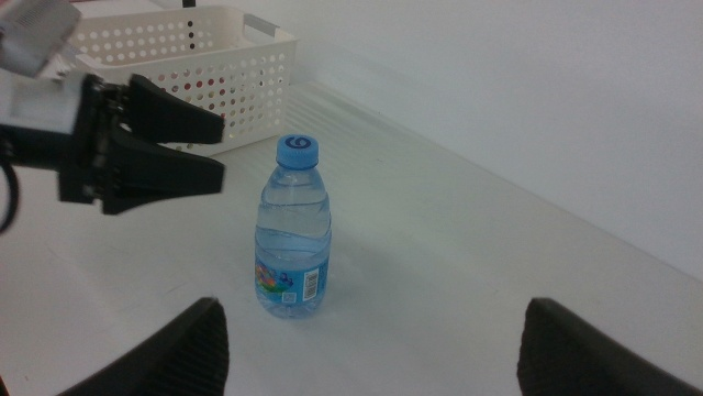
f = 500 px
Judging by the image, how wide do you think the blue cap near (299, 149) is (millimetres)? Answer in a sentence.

Measured across, the blue cap near (299, 149) comes to 30 mm.

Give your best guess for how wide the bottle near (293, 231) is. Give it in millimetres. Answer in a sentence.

The real width of the bottle near (293, 231) is roughly 58 mm.

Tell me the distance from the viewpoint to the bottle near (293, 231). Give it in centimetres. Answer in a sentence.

The z-distance from the camera to the bottle near (293, 231) is 38.3 cm.

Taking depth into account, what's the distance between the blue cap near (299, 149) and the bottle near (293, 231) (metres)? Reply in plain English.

Straight-line distance, the blue cap near (299, 149) to the bottle near (293, 231): 0.066 m.

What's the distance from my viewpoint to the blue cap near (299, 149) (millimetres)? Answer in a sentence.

The range from the camera to the blue cap near (299, 149) is 360 mm.

